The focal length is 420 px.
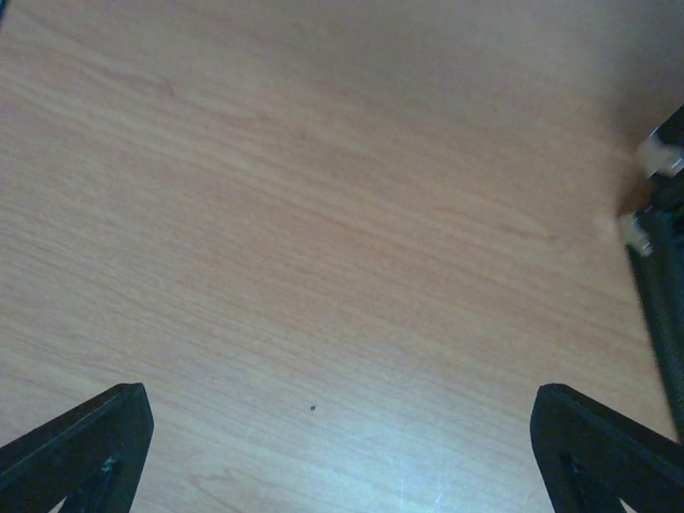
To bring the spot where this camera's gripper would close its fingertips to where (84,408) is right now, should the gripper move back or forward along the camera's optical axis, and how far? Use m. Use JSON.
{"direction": "back", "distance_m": 0.019}

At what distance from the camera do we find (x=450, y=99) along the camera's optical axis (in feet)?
0.735

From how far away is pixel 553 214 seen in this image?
22.6 cm

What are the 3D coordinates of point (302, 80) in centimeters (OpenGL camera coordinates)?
(-1.9, 9.6, -22.5)

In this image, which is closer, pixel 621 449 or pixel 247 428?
pixel 621 449

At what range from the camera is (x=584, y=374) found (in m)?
0.231

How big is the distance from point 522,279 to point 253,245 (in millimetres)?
149

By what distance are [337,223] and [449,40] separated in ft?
0.378

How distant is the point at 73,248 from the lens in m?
0.232

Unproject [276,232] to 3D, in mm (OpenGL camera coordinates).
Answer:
(-34, 14, -230)

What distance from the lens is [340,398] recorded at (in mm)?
234

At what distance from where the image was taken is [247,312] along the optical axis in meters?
0.232

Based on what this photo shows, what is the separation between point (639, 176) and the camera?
8.81 inches

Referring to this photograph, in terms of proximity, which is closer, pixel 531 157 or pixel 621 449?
pixel 621 449

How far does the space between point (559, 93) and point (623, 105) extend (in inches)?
1.37

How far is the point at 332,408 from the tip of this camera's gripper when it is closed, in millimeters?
148

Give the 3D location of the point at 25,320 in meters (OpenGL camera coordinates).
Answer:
(-0.177, -0.035, -0.234)

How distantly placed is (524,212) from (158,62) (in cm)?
21.5

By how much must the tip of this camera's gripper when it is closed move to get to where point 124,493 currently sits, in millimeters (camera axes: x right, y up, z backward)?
(-44, -13, 11)

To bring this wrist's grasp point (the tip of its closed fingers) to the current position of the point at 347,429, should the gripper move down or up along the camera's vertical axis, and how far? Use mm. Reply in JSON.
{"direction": "down", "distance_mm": 62}

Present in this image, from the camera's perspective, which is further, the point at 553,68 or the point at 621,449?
the point at 553,68

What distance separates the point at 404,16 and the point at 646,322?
0.697 feet

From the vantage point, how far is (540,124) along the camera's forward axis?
0.224 meters

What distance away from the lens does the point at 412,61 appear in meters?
0.223

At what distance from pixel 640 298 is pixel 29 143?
13.71 inches
